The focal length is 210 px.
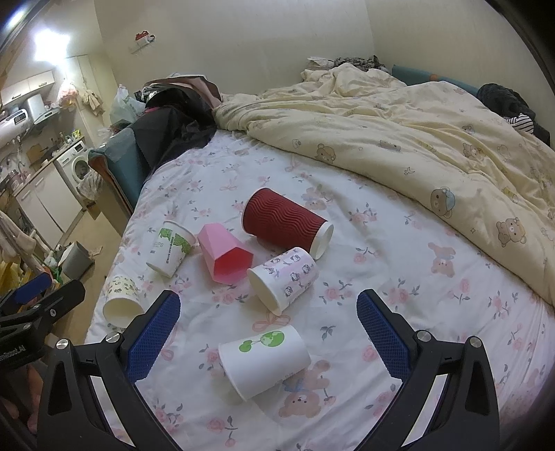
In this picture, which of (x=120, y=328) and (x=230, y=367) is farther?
(x=120, y=328)

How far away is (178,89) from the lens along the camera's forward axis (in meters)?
0.88

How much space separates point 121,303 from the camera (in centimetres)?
25.3

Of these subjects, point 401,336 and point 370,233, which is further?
point 370,233

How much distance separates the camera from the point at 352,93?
2.542ft

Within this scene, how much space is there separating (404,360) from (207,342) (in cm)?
25.1

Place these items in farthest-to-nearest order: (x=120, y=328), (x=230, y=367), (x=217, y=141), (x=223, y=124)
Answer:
(x=223, y=124) > (x=217, y=141) > (x=120, y=328) > (x=230, y=367)

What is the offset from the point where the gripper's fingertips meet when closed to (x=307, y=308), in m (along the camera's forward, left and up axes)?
(0.130, -0.048, -0.063)

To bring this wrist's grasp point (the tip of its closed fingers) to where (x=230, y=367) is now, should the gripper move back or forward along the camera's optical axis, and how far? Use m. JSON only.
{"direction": "forward", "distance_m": 0.034}

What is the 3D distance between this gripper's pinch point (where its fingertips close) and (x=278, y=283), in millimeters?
104

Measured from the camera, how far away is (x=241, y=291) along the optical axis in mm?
299

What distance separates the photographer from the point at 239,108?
0.76m

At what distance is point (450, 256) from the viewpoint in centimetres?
23.7

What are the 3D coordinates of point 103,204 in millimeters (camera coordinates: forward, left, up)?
(750, 752, 121)

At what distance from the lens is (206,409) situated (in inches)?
6.98

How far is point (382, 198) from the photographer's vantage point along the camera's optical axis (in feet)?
1.17

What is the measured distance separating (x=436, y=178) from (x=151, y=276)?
54.6cm

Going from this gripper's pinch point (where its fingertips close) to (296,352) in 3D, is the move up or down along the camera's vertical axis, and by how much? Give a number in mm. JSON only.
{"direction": "down", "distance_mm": 81}

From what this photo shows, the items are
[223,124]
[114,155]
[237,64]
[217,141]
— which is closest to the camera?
[114,155]

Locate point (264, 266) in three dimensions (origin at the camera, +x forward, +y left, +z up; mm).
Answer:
(247, 6, -42)

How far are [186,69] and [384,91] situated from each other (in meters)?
1.29

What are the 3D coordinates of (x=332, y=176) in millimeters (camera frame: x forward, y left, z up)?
(439, -138, 118)

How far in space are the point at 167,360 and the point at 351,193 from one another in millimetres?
417

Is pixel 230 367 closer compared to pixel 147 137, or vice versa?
pixel 230 367

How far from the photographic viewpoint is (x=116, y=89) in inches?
81.33

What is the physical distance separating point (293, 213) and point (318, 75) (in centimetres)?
114.8

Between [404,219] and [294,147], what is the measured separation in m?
0.34
